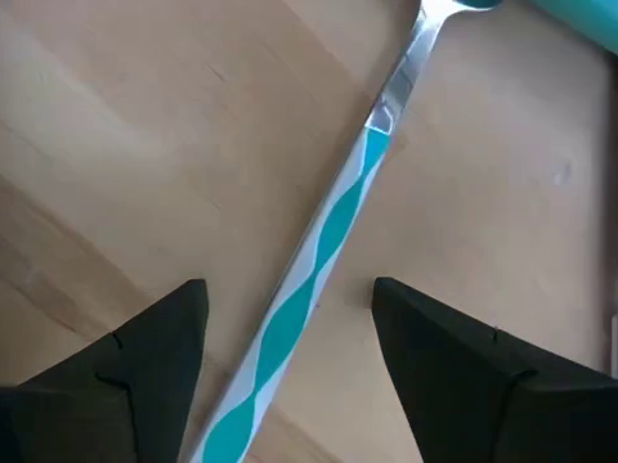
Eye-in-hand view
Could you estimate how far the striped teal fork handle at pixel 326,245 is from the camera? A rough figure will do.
10 centimetres
